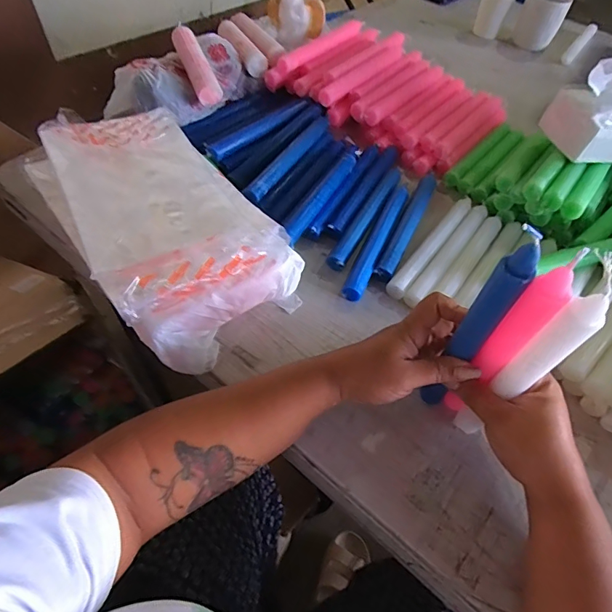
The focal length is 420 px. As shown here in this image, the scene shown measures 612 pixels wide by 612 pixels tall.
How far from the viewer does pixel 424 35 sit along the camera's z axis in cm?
89.4

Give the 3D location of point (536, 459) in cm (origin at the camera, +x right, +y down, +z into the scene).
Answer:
(16.5, 11.0, 30.4)

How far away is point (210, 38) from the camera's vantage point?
2.080 feet

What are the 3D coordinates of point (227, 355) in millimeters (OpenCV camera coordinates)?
(-79, 50, 426)

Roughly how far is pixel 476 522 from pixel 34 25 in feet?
6.424

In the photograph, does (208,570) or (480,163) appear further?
(480,163)

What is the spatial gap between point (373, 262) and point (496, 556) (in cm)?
29.8

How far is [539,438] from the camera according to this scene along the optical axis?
0.305 m

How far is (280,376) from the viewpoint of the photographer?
355mm

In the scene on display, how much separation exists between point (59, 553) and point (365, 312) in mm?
334

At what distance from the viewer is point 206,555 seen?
46.5cm

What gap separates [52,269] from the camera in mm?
787

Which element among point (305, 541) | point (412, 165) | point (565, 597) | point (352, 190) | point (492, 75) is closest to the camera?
point (565, 597)

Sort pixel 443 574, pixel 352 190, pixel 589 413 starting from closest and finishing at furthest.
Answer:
pixel 443 574
pixel 589 413
pixel 352 190

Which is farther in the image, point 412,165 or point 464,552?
point 412,165

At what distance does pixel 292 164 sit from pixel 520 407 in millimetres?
403

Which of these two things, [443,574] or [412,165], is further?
[412,165]

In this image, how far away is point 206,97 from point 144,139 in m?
0.120

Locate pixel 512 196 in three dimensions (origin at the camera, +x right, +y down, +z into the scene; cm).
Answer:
(25.5, -13.6, 52.5)

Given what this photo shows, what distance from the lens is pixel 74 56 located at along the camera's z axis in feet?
5.467

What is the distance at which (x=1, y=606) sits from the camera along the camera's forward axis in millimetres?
194

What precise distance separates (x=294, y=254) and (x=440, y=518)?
0.914 ft

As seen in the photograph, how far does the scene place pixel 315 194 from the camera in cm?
51.9
